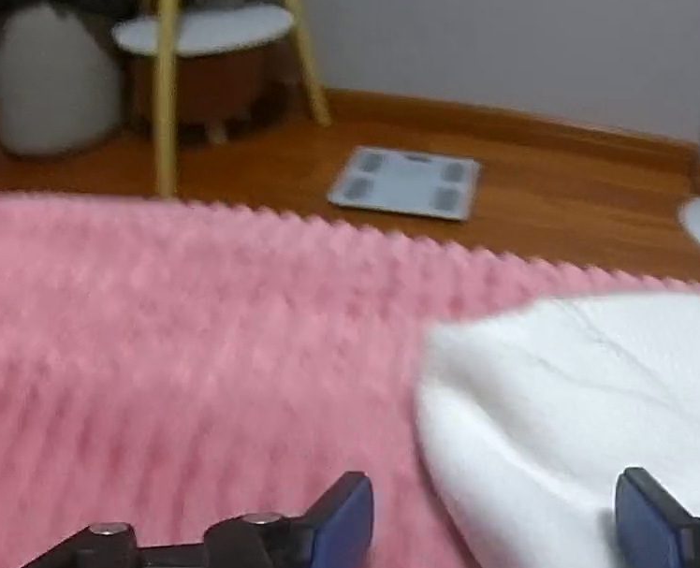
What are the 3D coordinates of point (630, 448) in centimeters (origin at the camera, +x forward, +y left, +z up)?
(17.7, -7.6, -4.5)

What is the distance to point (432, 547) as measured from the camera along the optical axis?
0.18m

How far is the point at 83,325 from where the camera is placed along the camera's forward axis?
25.2 centimetres

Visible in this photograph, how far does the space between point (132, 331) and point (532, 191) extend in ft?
4.11

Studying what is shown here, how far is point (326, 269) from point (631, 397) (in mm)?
133

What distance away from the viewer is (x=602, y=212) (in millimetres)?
1334

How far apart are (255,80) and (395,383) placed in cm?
147.4

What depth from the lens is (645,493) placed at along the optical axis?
4.87 inches

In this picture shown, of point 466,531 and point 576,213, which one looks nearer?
point 466,531

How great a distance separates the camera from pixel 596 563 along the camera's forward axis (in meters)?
0.15

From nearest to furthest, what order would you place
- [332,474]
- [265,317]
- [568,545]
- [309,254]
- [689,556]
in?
[689,556] < [568,545] < [332,474] < [265,317] < [309,254]

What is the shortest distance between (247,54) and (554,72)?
69.3 centimetres

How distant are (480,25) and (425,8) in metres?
0.13

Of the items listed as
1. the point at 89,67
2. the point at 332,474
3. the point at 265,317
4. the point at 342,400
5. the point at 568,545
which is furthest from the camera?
the point at 89,67

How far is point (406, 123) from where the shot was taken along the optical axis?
1.65m

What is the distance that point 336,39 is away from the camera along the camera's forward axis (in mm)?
1612

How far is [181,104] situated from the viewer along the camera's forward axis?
1493 millimetres

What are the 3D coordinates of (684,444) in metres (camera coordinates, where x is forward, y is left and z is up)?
(0.177, -0.092, -0.045)

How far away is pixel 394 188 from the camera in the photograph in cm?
139.0

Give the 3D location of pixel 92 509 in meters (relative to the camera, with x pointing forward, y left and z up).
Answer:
(0.189, 0.078, -0.063)

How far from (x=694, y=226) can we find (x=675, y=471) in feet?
4.17

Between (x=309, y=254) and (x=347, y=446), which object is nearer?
(x=347, y=446)
